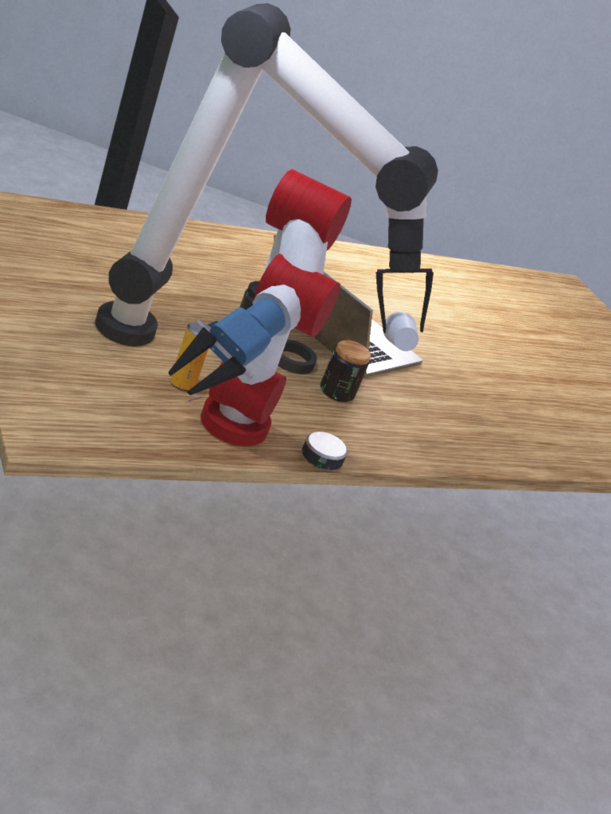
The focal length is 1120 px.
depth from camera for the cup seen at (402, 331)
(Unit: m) approx. 2.12 m
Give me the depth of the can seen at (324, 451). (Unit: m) approx. 2.15 m
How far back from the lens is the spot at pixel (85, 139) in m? approx. 5.32 m
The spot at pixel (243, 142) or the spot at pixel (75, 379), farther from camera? the spot at pixel (243, 142)
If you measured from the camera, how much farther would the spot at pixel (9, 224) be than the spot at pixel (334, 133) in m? approx. 0.53 m
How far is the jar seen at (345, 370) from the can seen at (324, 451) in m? approx. 0.26 m
